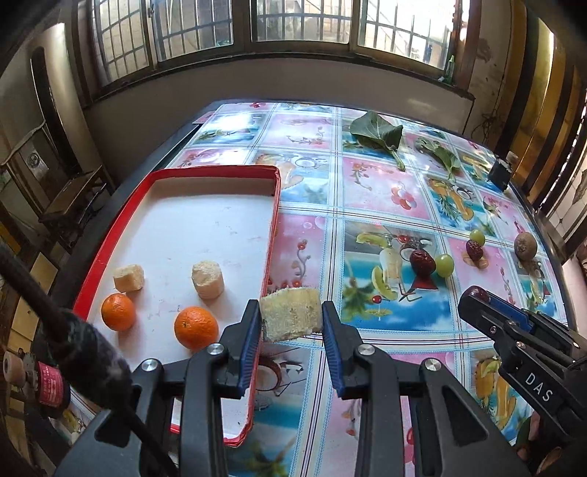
How much distance separates the camera from the red tray? Answer in a sentence. The picture puts the red tray at a depth of 0.208m.
How much distance separates the camera from the pale yellow fruit chunk? Answer in a sentence. The picture puts the pale yellow fruit chunk at a depth of 0.102m.
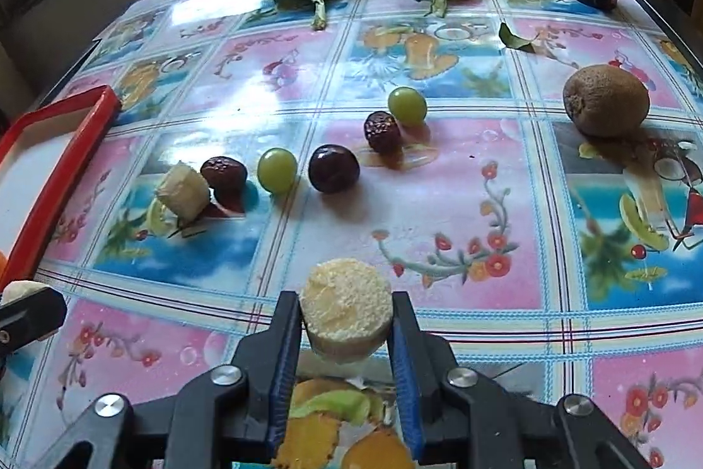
How much distance separates the camera from the kiwi? Tell me briefly. The picture puts the kiwi at a depth of 0.176m.
How much distance separates the camera from the dark plum? Answer in a sentence. The picture puts the dark plum at a depth of 0.204m.
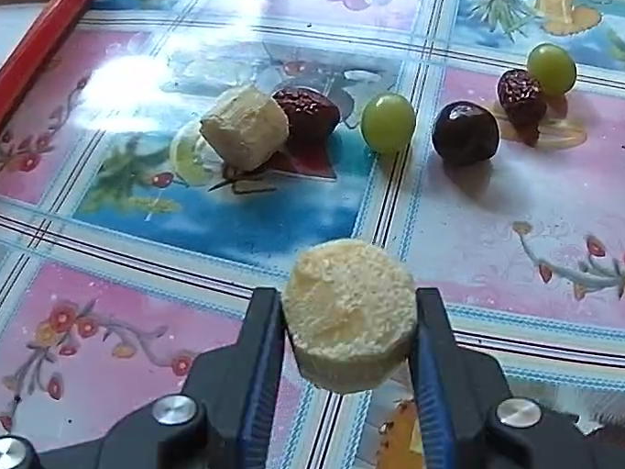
How much distance separates the camera from the round cane chunk? Answer in a sentence. The picture puts the round cane chunk at a depth of 0.107m.
How much distance separates the camera from the tablecloth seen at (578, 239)? Tell me briefly. The picture puts the tablecloth at a depth of 0.211m.
